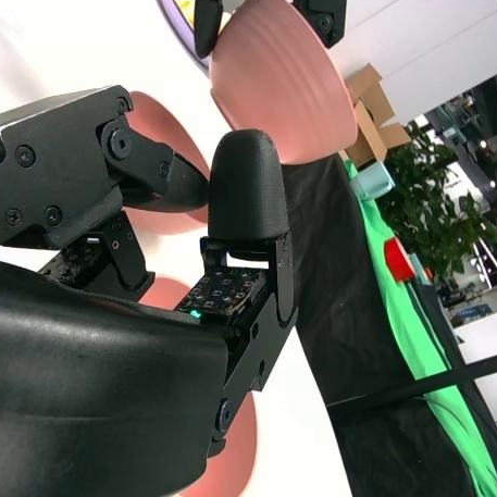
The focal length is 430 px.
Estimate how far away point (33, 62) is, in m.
0.356
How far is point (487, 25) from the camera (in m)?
1.989
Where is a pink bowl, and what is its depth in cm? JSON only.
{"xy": [278, 84], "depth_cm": 26.7}
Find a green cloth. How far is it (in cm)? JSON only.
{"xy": [423, 358], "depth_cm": 83.3}
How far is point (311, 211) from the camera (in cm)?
106.5
